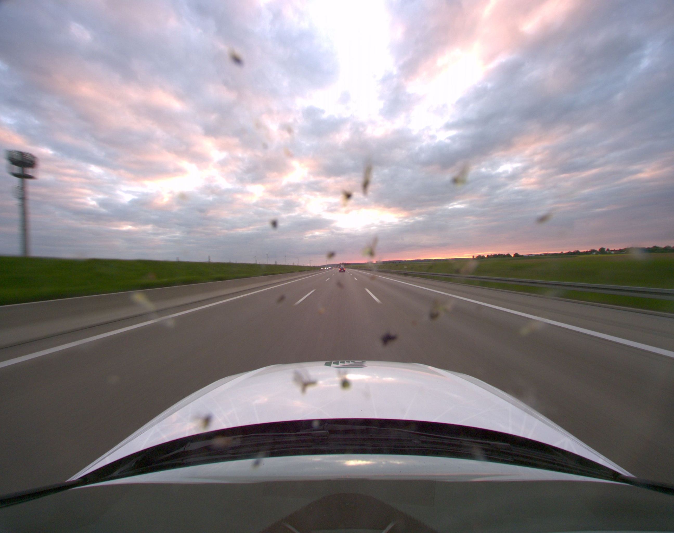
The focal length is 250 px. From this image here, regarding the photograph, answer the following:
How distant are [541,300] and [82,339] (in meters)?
14.2

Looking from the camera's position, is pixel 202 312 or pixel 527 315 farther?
pixel 202 312

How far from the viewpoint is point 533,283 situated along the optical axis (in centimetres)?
1166

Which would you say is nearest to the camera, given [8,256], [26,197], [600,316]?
[600,316]

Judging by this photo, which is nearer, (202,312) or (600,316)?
(600,316)

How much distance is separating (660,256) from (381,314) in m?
11.2

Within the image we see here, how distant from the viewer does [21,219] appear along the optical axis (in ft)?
215

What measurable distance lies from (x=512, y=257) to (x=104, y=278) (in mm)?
44083

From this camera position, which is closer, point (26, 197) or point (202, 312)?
point (202, 312)

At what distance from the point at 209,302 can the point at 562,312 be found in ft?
42.8

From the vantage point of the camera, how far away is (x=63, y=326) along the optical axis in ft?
20.3

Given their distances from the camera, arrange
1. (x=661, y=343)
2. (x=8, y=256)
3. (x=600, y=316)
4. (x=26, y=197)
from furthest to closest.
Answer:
1. (x=26, y=197)
2. (x=8, y=256)
3. (x=600, y=316)
4. (x=661, y=343)

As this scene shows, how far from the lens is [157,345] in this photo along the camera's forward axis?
504 centimetres

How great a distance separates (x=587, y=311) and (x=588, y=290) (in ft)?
7.46

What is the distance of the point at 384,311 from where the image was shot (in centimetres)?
822

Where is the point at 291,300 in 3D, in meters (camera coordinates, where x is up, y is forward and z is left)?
(-1.59, 11.53, 2.29)

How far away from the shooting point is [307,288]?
58.3ft

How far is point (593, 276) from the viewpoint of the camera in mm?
11503

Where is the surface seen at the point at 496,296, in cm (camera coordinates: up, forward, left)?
(-140, 1125, -691)

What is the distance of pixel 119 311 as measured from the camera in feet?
25.4

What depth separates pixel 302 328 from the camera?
621 cm

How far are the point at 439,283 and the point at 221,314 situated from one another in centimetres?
1629

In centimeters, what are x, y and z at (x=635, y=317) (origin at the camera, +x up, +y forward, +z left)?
(-135, 663, -772)
